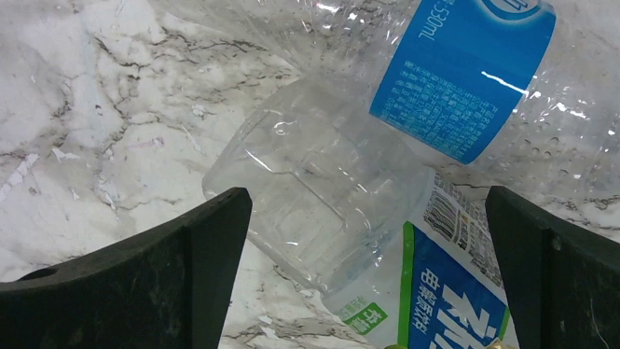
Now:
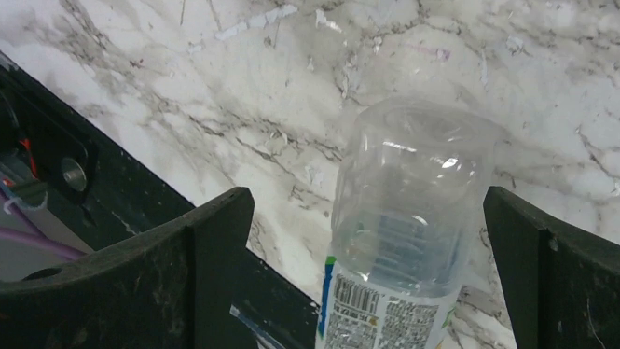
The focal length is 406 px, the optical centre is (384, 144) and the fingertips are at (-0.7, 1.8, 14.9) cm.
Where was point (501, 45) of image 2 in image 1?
[190, 115]
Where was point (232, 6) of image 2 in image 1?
out of view
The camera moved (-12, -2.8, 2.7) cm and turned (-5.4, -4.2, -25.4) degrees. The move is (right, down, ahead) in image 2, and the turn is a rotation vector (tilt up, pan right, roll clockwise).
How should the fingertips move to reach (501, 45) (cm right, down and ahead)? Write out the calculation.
In image 1: (190, 115)
Lens distortion: small
With the camera's turn undone = (190, 115) rotated by (5.4, 4.2, 25.4) degrees = (260, 5)
Shift in x = 260 - 501 = -241 px
Pixels from centre = 260 - 384 = -124 px
Depth = (focal length * move right - pixels from centre * move ahead) / shift = (406 * (-12) - (-124) * 2.7) / (-241) = (-4872 - (-334.8)) / (-241) = -4537.2 / (-241) = 18.8 cm
Right of the camera = (x - centre x) * depth / focal length = (501 - 384) * 18.8 / 406 = 5.4 cm
Down from the camera = (y - centre y) * depth / focal length = (45 - 144) * 18.8 / 406 = -4.6 cm
From the fingertips = (right, down, depth) - fingertips = (5.4, -4.6, 18.8) - (-0.7, 1.8, 14.9) = (6.1, -6.4, 3.9) cm
Is that point where the fingertips would close? no
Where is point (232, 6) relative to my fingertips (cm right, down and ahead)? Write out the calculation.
In image 1: out of view, so can't triangulate
Depth: about 23.6 cm
Right of the camera = (x - centre x) * depth / focal length = (232 - 384) * 23.6 / 406 = -8.8 cm
Down from the camera = (y - centre y) * depth / focal length = (6 - 144) * 23.6 / 406 = -8.0 cm
From the fingertips = (right, down, depth) - fingertips = (-8.8, -8.0, 23.6) - (-0.7, 1.8, 14.9) = (-8.1, -9.8, 8.7) cm
Is that point where the fingertips would close? no
